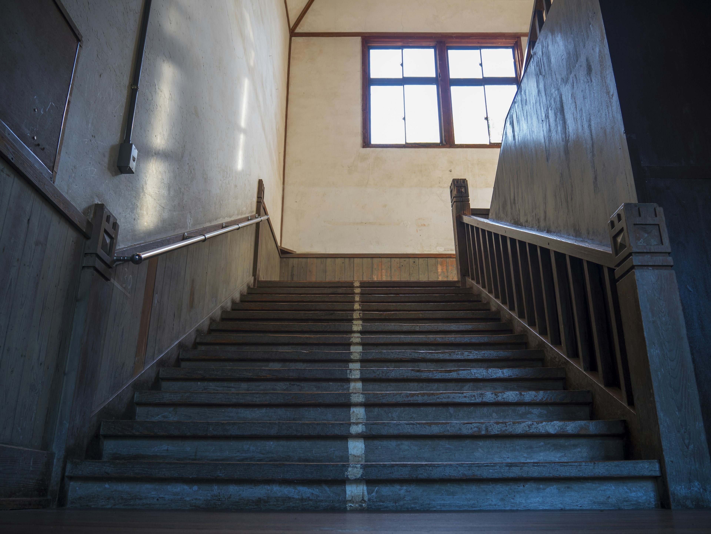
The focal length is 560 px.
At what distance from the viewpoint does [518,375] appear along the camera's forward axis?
283cm

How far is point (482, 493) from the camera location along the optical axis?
6.12 ft

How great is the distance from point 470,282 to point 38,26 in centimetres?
376

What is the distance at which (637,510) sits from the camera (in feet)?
5.81

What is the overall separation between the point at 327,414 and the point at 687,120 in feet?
6.85

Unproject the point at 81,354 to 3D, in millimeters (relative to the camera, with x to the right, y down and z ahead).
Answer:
(-1013, 322, 2064)

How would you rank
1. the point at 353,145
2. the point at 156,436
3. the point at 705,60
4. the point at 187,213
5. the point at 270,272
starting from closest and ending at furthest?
the point at 156,436
the point at 705,60
the point at 187,213
the point at 270,272
the point at 353,145

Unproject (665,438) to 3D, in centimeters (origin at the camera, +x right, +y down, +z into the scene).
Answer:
(107, 59, 193)

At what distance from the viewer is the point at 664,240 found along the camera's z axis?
2.11 metres

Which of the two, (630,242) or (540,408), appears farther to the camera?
(540,408)

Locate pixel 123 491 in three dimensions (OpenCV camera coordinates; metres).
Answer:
(-0.78, 0.75, 1.88)

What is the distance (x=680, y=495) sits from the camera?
1859mm

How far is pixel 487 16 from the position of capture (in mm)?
8938

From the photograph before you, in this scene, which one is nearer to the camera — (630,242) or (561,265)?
(630,242)

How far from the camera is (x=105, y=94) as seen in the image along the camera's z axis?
234cm

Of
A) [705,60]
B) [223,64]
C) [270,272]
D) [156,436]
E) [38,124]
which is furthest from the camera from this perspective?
[270,272]

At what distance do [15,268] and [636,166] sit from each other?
241 centimetres

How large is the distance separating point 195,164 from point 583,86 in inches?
92.7

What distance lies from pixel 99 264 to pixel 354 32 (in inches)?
301

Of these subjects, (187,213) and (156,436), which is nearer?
(156,436)

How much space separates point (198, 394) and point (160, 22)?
194 centimetres

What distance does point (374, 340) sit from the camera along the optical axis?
3.46 m

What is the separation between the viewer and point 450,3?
899cm
